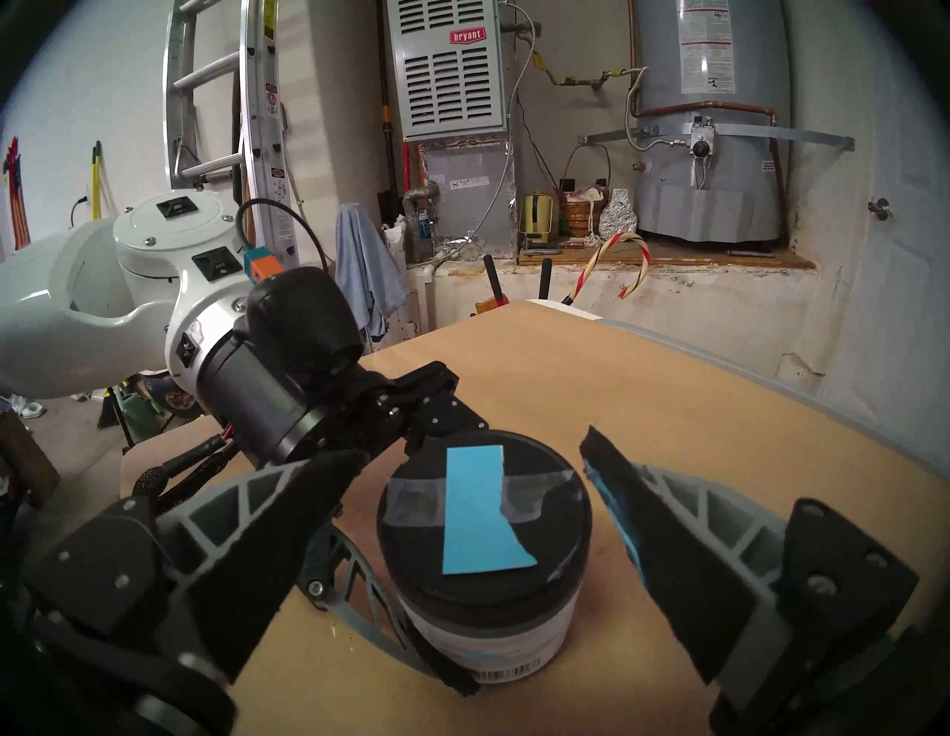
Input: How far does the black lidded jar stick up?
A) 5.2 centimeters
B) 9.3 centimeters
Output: B) 9.3 centimeters
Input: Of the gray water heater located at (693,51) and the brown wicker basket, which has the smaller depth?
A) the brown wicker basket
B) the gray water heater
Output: B) the gray water heater
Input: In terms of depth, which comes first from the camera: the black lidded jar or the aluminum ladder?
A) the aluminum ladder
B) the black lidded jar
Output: B) the black lidded jar
